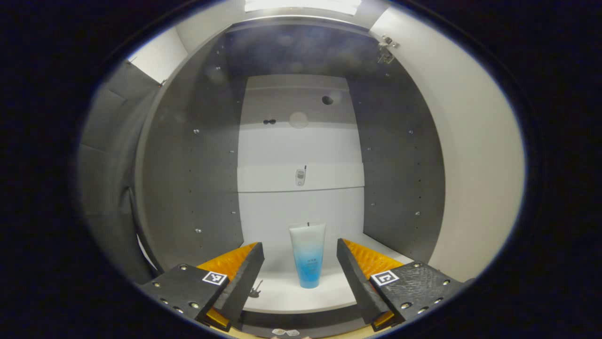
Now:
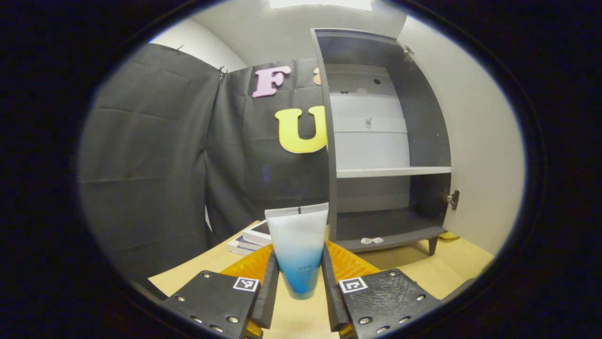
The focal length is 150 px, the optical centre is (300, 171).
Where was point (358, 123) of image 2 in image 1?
[282, 176]
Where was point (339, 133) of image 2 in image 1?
[248, 195]
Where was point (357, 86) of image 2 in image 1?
[293, 110]
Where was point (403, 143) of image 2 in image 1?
[356, 204]
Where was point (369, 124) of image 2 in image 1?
[302, 178]
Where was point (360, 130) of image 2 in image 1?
[283, 189]
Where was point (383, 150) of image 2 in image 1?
[321, 219]
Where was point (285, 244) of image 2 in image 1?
moved
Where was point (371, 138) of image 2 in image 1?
[303, 200]
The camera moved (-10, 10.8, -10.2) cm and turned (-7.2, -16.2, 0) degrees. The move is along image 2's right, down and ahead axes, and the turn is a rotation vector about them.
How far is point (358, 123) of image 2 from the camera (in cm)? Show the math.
Same point in image 1: (282, 176)
Lens distortion: too large to triangulate
Estimated depth ≈ 31.5 cm
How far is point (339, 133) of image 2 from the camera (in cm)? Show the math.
Same point in image 1: (248, 195)
Lens distortion: too large to triangulate
Estimated depth ≈ 32.1 cm
